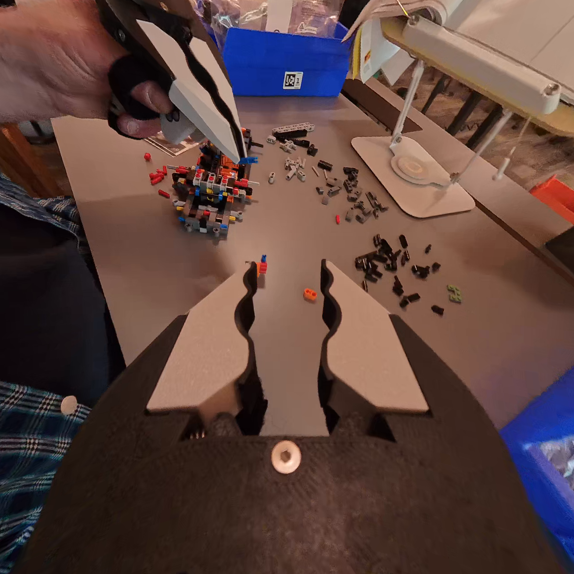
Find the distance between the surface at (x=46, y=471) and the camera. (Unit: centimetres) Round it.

Around 18 cm

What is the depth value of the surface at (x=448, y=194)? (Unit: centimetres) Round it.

Around 44 cm

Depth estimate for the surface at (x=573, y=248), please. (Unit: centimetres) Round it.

Around 39 cm

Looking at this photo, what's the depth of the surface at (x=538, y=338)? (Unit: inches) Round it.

Around 12 in

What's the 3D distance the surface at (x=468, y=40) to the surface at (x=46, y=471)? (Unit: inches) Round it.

Around 24 in

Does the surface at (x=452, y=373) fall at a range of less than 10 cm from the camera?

Yes

